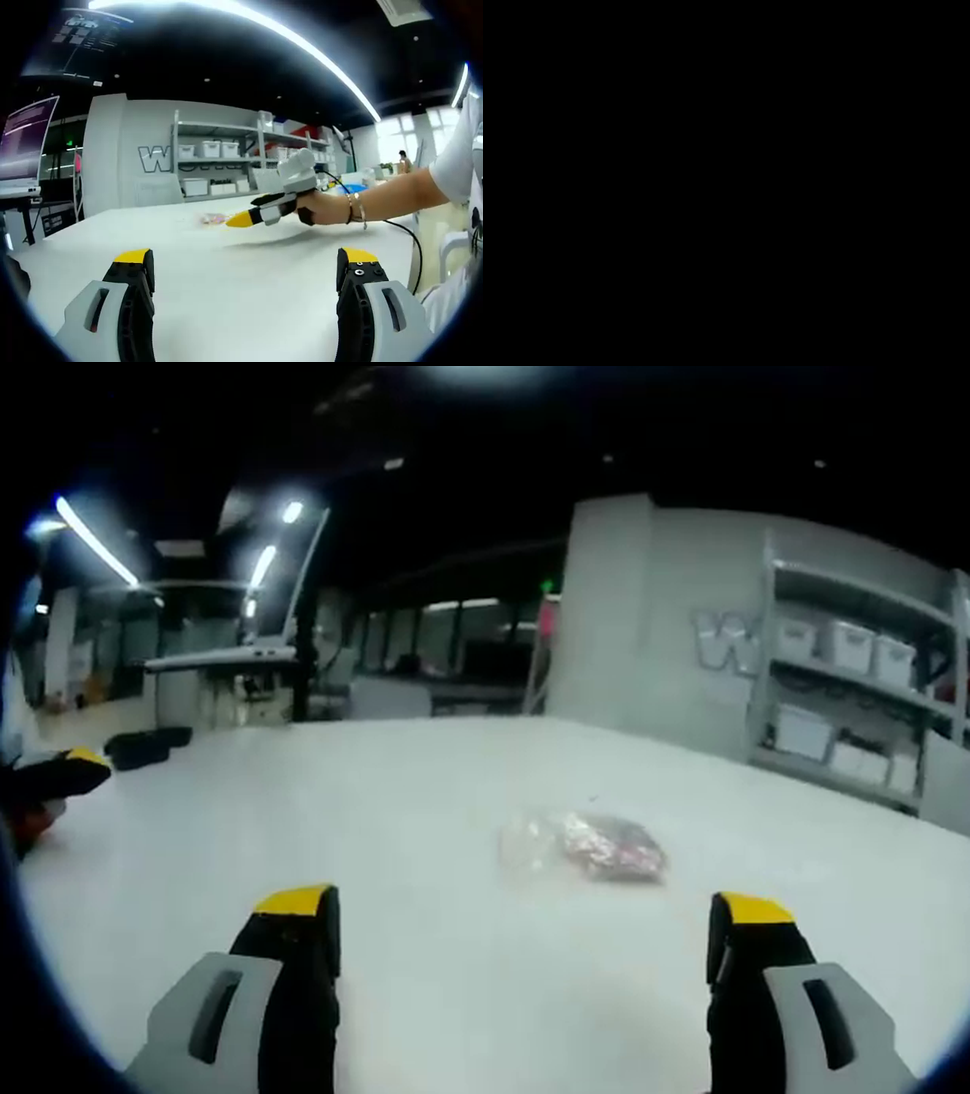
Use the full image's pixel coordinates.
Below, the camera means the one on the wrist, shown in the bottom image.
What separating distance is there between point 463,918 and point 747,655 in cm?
263.6

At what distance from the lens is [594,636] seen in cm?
274.7

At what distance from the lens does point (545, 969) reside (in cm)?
13.3

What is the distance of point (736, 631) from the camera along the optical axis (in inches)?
75.27

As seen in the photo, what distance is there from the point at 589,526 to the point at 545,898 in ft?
11.051

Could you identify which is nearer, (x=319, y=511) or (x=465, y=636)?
(x=319, y=511)

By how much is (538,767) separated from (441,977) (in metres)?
0.397

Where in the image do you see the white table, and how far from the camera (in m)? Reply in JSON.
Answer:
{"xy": [384, 806], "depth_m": 0.302}

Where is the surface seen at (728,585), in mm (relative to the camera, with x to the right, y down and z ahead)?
(1851, -1153, 1917)

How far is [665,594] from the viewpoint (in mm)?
2294

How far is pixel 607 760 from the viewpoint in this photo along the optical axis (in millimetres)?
598

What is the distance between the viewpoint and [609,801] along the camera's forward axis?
0.385 metres

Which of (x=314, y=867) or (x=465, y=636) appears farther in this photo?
(x=465, y=636)

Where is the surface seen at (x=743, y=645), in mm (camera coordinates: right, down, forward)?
(1872, -647, 1877)

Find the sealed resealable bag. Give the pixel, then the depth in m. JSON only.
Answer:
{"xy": [585, 845], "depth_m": 0.243}

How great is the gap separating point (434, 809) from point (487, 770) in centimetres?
16.0

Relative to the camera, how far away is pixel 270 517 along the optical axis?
1.541ft

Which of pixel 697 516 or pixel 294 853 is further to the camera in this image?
pixel 697 516

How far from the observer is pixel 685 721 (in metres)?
2.231
